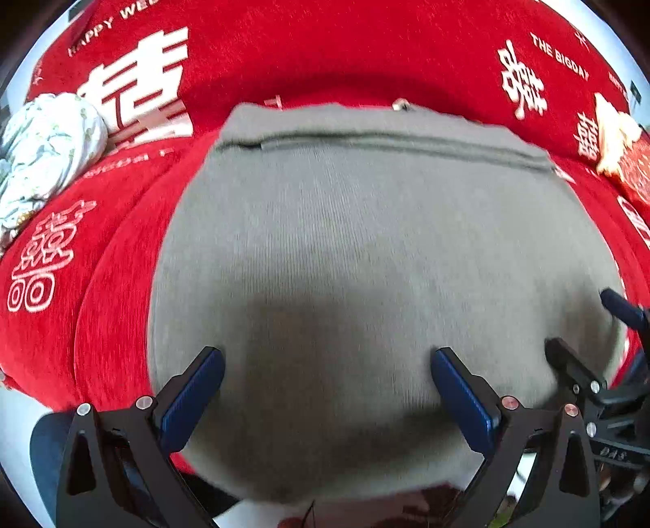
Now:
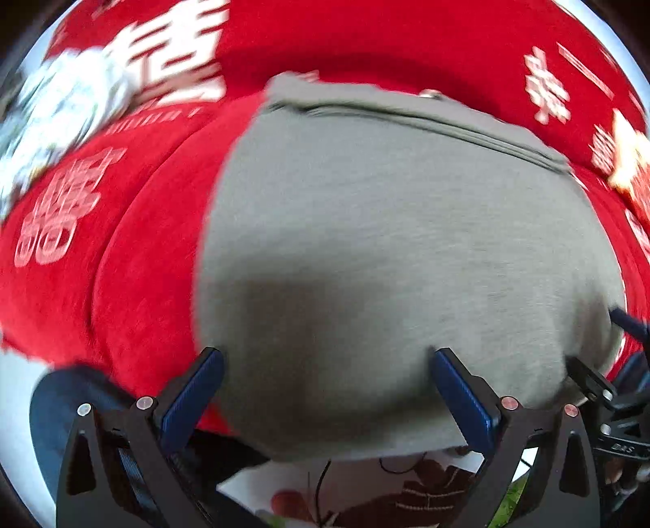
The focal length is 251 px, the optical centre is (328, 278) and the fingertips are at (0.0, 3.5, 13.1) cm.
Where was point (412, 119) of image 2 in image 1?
[370, 139]
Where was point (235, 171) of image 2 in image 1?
[185, 223]
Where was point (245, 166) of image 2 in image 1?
[195, 216]
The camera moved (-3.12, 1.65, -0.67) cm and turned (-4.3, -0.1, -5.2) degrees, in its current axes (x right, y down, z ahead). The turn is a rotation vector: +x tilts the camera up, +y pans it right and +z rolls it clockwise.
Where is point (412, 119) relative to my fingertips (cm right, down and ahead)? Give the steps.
Match in image 1: (370, 139)
Lens distortion: too large to triangulate
Depth ≈ 19.8 cm
Right of the camera ≈ 8.2 cm
Down from the camera ≈ -15.4 cm
Offset = (right, down, depth) - fingertips = (8.2, -15.4, 19.8) - (0.0, 3.5, 13.1) = (8.2, -18.9, 6.7) cm
Between the fingers? no
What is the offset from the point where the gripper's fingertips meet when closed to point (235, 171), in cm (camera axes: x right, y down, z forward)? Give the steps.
Match in image 1: (185, 223)
Lens distortion: too large to triangulate
Depth ≈ 15.1 cm
Right of the camera ≈ -6.2 cm
Down from the camera ≈ -7.3 cm
Offset = (right, down, depth) - fingertips = (-6.2, -7.3, 15.1) - (0.0, 3.5, 13.1) = (-6.2, -10.8, 2.0) cm
Between the fingers? no
